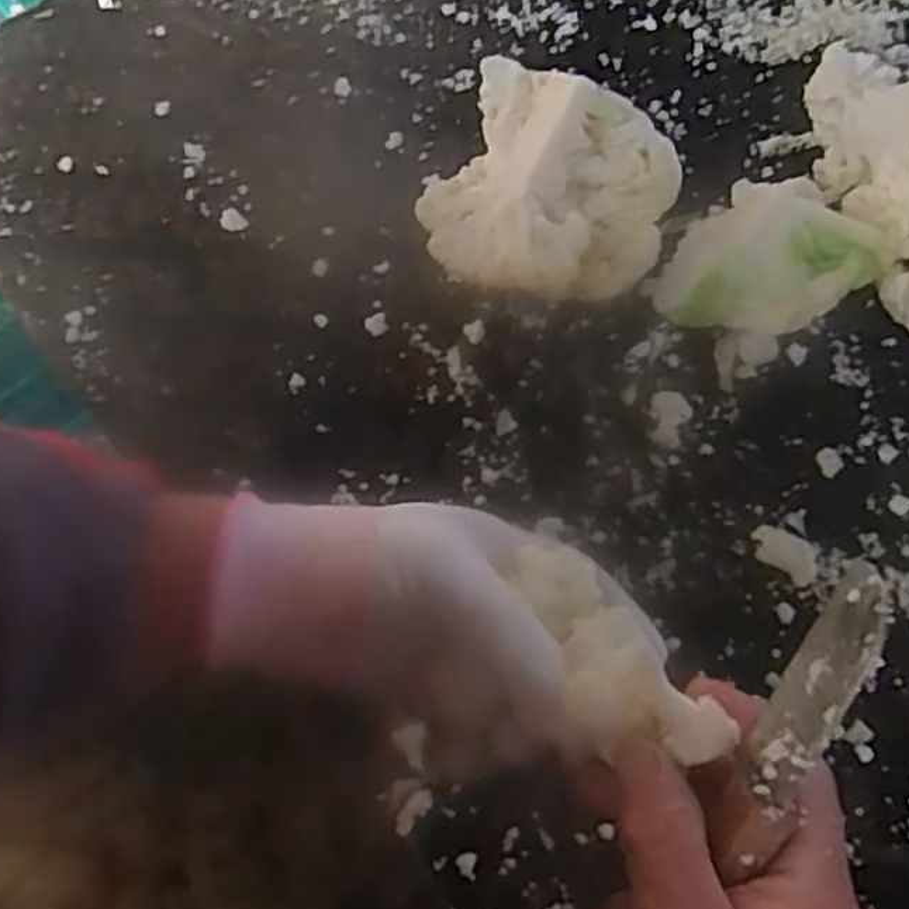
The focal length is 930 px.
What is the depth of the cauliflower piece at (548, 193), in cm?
45.7
